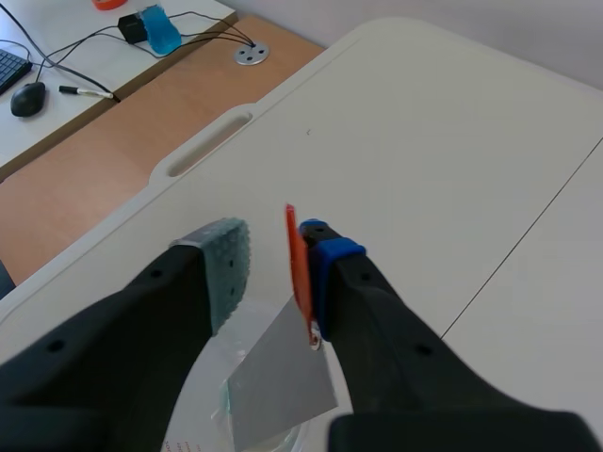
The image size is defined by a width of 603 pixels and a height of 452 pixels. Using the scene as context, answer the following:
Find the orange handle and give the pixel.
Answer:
(298, 272)

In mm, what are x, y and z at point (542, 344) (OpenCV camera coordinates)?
(152, 78, 235)

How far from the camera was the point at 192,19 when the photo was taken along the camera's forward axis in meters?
0.861

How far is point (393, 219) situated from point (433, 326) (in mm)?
87

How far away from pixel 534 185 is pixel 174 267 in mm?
297

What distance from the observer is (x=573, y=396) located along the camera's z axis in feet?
0.717

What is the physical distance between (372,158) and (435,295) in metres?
0.132

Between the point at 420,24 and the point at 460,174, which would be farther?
the point at 420,24

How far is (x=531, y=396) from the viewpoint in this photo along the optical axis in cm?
22.1

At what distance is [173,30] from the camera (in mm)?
802

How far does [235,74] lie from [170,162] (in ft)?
1.513

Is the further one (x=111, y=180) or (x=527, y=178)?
(x=111, y=180)

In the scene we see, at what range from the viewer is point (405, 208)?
0.298 m

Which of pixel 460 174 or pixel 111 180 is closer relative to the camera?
pixel 460 174

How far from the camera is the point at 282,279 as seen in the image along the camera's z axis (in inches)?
11.09

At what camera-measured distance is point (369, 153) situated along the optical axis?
0.330 metres

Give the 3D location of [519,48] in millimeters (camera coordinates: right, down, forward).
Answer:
(283, -234, 484)

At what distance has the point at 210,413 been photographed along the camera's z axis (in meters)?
0.239
